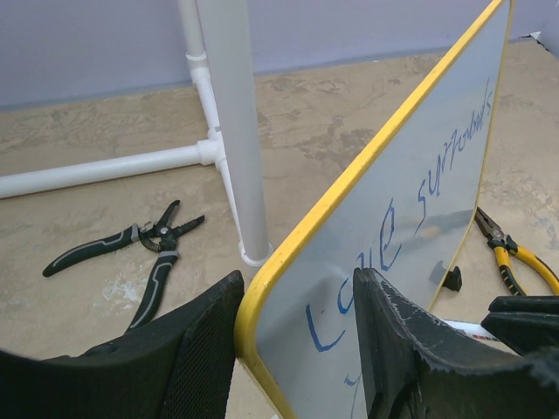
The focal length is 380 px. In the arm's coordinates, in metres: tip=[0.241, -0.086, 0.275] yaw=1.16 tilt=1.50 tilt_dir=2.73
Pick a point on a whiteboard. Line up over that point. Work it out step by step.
Whiteboard: pixel (388, 222)
Where the gripper would land: (305, 274)
Gap right in the image ≈ 0.046 m
Gap up in the image ≈ 0.053 m
Image right, in the arm's axes = (cos(yaw), sin(yaw)) = (cos(1.16), sin(1.16)) = (0.399, 0.917)
Image up, in the arm's axes = (-sin(yaw), cos(yaw)) = (-0.917, 0.399)
Move = gap right × image right + gap up × image up = 0.046 × (0.399, 0.917) + 0.053 × (-0.917, 0.399) = (-0.030, 0.063) m
New position = tip + move = (0.241, -0.086) + (-0.030, 0.063) = (0.211, -0.023) m
Distance to move = √((-0.030)² + 0.063²) = 0.070 m
Lined up to begin with (within 0.02 m)? 0.070 ≥ 0.02, so no
